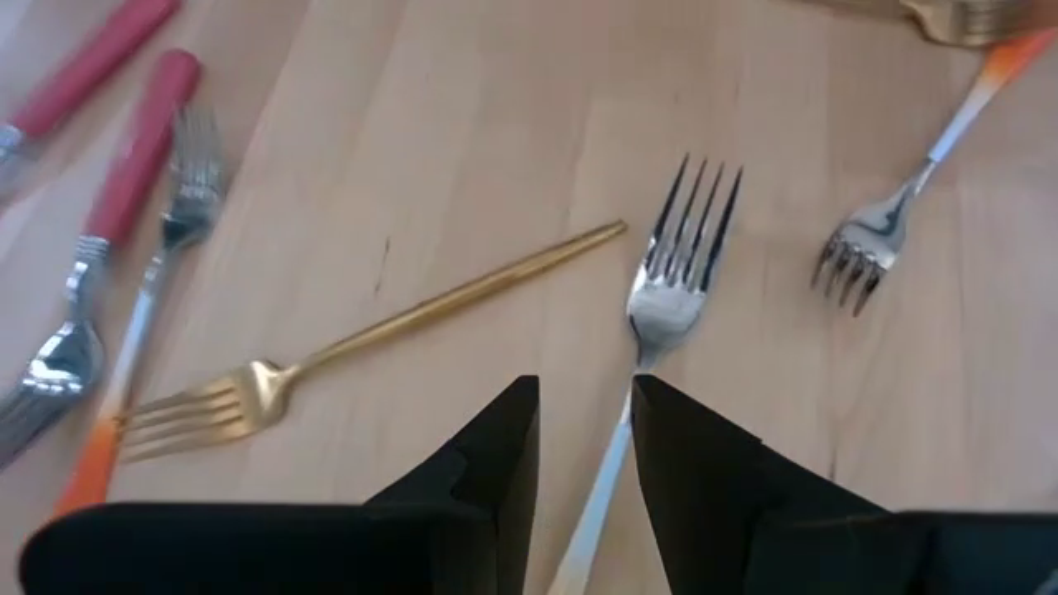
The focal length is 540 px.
Q: After a left-right flip of the image, is the silver fork seen at [678, 266] to the left or right of the gold fork seen at [228, 407]?
[A] right
[B] left
A: B
Q: With columns numbered from the left edge, is the column shift that would bring the pink handle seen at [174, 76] to the centre negative or positive?
[A] positive
[B] negative
A: A
Q: Which vertical rule-of-thirds line is the pink handle nearer to: right or left?
[A] left
[B] right
A: A
